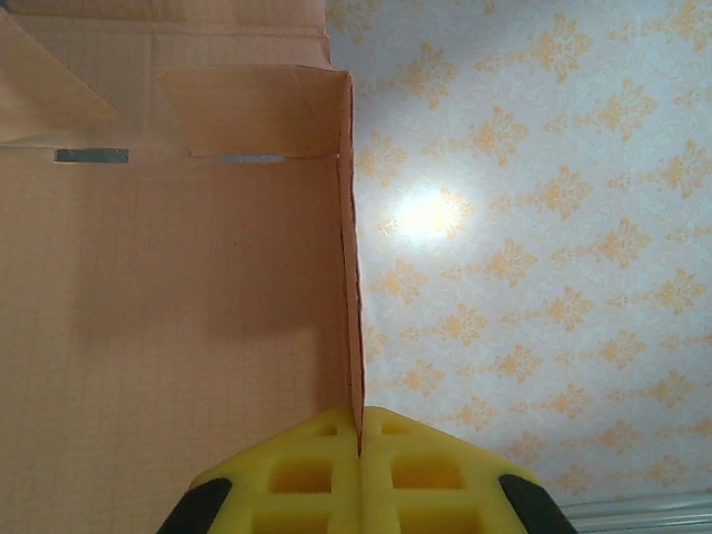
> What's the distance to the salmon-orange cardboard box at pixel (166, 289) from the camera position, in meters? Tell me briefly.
Approximately 0.126 meters.
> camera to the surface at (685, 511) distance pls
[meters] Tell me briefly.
About 0.605 meters.
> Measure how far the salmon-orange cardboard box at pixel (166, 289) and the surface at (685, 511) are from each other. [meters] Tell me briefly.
0.778 meters
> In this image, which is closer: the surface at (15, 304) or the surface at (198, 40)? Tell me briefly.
I'd say the surface at (15, 304).
